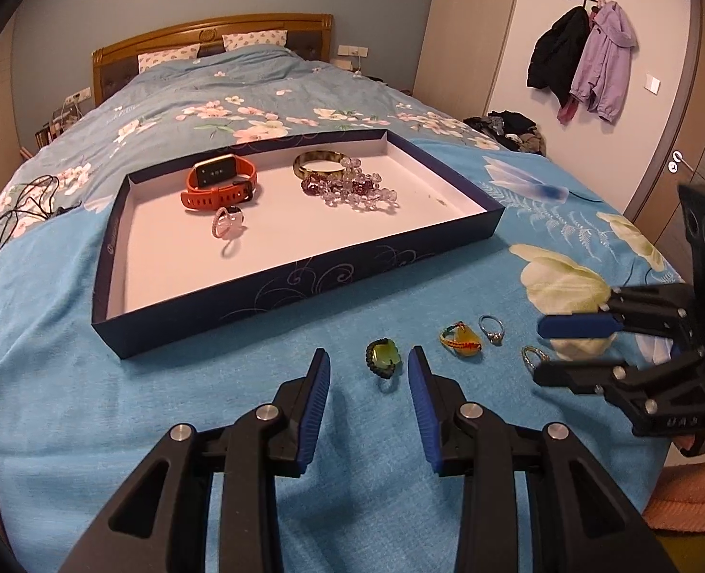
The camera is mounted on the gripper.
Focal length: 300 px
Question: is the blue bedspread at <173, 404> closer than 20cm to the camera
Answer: Yes.

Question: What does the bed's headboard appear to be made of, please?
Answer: Brown wood, with dark padded panels

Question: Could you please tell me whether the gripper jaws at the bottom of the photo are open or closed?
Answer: Open

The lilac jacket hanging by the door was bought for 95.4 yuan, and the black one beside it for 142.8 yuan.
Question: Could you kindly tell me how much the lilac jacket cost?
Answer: 95.4 yuan

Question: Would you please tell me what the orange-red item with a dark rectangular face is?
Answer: It is a smartwatch or fitness band.

